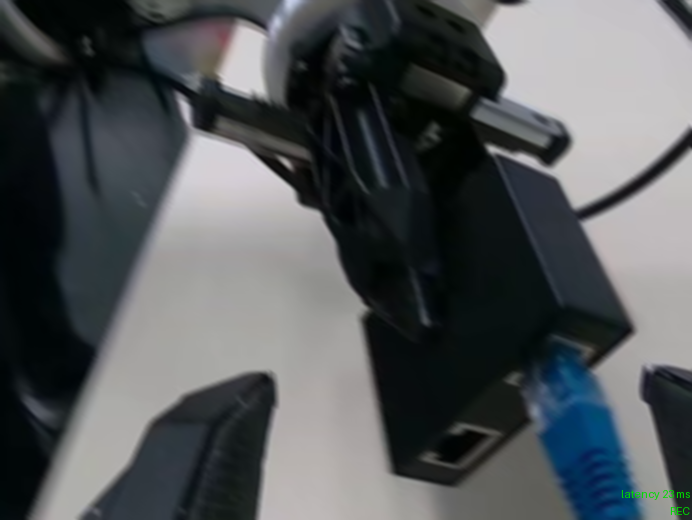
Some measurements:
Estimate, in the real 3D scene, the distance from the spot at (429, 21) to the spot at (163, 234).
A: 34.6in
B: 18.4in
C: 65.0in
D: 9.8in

D

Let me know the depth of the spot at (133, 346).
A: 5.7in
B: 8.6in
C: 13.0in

C

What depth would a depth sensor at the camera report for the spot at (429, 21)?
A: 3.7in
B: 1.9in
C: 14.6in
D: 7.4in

D

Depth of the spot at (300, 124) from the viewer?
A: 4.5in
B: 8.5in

B

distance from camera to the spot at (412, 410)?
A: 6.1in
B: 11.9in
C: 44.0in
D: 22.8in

A

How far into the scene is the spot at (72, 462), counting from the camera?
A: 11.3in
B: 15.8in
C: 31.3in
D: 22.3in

A

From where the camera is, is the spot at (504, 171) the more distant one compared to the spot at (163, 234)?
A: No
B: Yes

A

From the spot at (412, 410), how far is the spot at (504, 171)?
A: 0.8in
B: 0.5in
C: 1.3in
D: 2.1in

D

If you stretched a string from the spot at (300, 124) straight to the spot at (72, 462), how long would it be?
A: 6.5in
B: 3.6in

A

